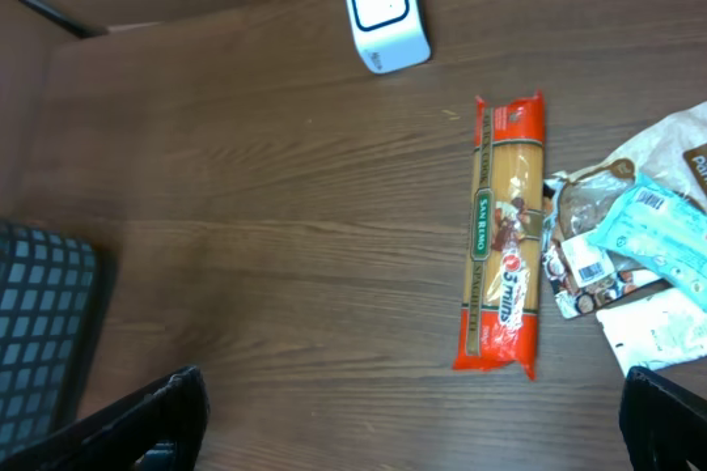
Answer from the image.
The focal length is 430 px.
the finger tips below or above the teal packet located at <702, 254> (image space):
Below
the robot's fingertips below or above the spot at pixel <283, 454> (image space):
Above
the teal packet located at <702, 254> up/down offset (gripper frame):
Down: 3.9 inches
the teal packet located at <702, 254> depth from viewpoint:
14.6 inches
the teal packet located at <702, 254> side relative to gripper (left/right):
Right
